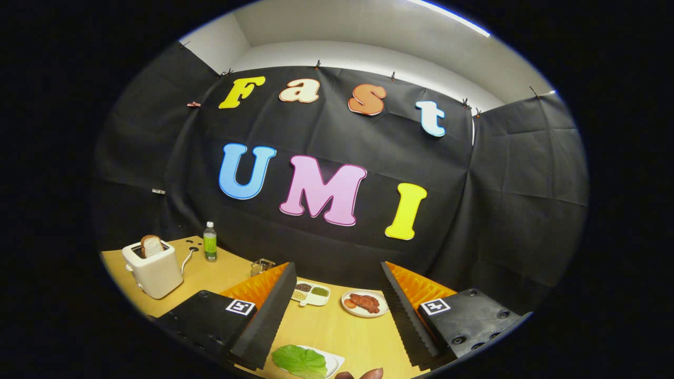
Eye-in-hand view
Can you estimate how far the bottle at 210,241 is from the small divided dish at 312,294 in mm?
Answer: Straight line: 498 millimeters.
What distance is the bottle at 210,241 from the camera at in mm?
Answer: 561 millimeters.
Now determine: the point at 225,152 or the small divided dish at 312,294, which is farther from the camera?
Answer: The more distant is the point at 225,152.
How far is the round plate at 365,304 from where the picture was taken in mm?
Answer: The round plate at 365,304 sits about 525 millimeters away.
Say how much deeper the point at 325,84 sits than the point at 333,310. [mm]
Answer: 275 millimeters.
The point at 225,206 is how far from the camera in mm?
Answer: 755 millimeters from the camera.
How far is the point at 395,231 from me, looking through this camera in mm?
Answer: Close to 782 millimeters.
